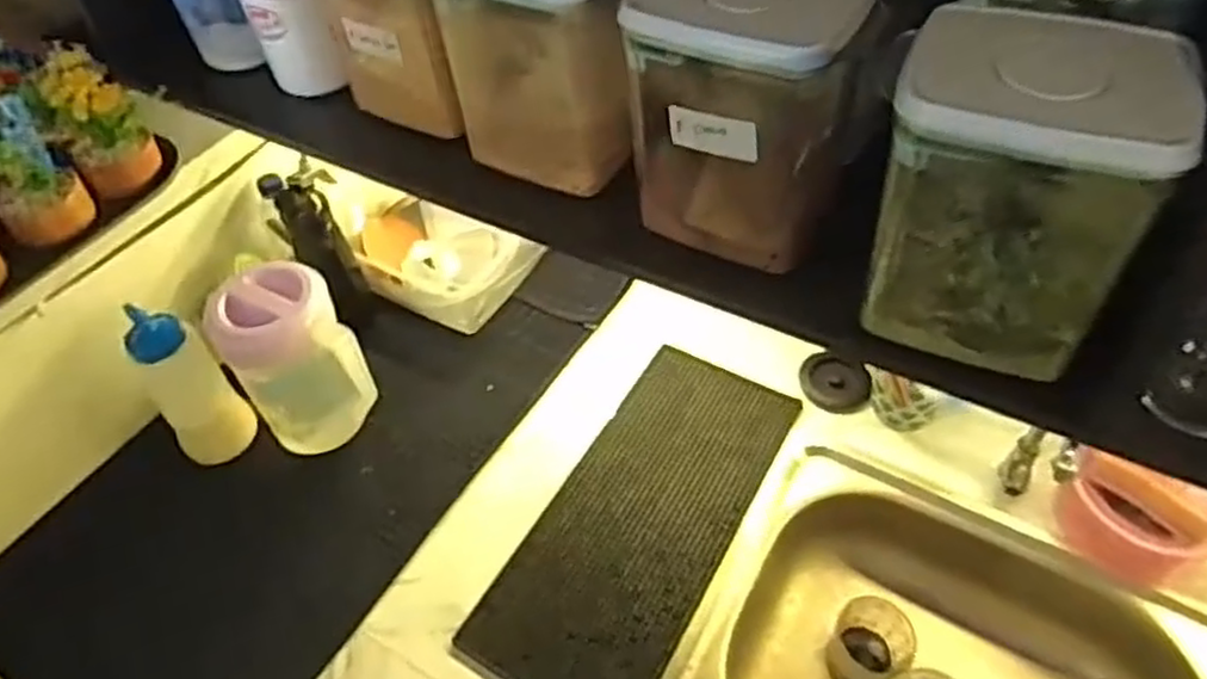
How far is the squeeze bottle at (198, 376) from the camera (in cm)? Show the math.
Opposite edges: (126, 304), (236, 459)
Physical size ≈ 22.5 cm
Apparent size = √((236 - 126)² + (459 - 304)²) = 190 px
Focal length ≈ 810 px
Distance = focal length × physical size / apparent size = 810 × 22.5 / 190 = 95.9 cm
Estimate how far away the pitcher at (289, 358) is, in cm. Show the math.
Opposite edges: (239, 271), (342, 447)
Physical size ≈ 24.0 cm
Apparent size = √((342 - 239)² + (447 - 271)²) = 204 px
Distance = focal length × physical size / apparent size = 810 × 24.0 / 204 = 95.3 cm
